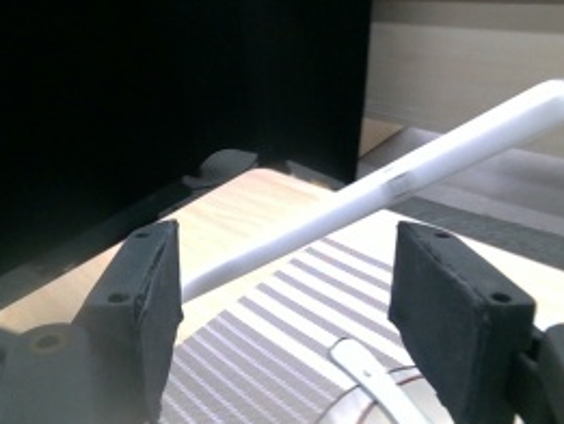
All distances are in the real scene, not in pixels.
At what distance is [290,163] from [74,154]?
741mm

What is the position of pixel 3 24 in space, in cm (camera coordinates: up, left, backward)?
(44.0, 65.5, -106.0)

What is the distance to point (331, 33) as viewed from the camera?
1326mm

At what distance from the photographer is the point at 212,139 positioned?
1707mm

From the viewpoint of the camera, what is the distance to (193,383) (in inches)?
13.31

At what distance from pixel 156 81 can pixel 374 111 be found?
0.79 meters

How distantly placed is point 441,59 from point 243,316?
135.0 cm

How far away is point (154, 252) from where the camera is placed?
8.7cm

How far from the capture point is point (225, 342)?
1.213 ft

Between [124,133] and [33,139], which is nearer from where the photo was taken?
[33,139]

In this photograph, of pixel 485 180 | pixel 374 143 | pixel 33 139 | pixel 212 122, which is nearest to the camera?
pixel 33 139

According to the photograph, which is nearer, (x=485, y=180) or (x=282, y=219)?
(x=282, y=219)

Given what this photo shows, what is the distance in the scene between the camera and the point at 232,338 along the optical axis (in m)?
0.37

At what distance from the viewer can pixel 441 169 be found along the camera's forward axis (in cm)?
10.3

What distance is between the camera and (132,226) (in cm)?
156.5

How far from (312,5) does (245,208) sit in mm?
971

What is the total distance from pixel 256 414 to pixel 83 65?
1194 mm

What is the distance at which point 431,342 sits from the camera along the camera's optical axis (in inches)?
3.47

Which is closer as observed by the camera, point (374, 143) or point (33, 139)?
point (33, 139)

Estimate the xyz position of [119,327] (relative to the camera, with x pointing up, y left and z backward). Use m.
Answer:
(-0.018, 0.025, -0.070)

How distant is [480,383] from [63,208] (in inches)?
56.92

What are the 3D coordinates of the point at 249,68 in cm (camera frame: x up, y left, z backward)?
(48.4, 11.3, -159.3)

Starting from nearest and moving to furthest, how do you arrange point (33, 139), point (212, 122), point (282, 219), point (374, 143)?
point (282, 219) < point (33, 139) < point (212, 122) < point (374, 143)
